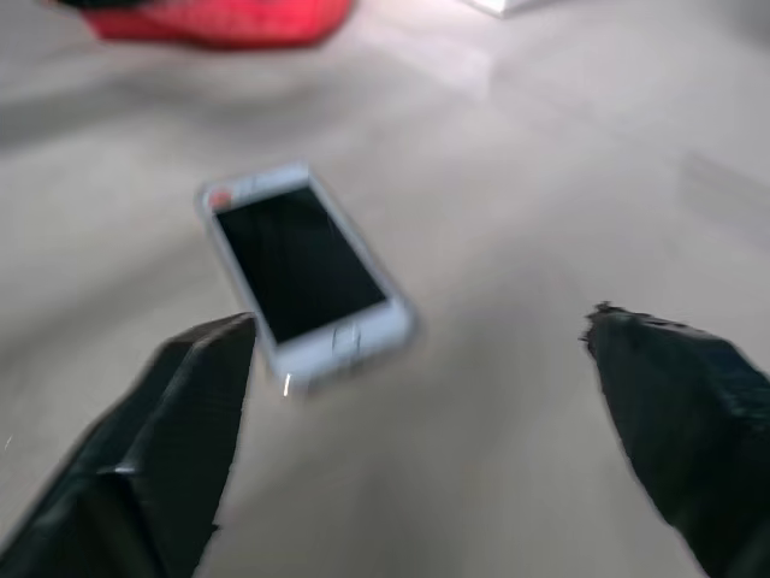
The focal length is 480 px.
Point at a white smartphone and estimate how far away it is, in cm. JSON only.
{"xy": [327, 307], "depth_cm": 19.3}
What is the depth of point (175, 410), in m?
0.064
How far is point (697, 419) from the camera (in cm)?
6.7
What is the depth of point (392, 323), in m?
0.192
